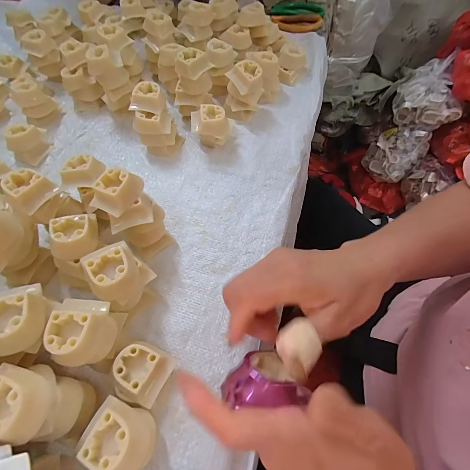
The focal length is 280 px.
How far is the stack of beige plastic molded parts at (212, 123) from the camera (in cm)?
35.6
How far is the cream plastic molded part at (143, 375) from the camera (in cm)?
22.7
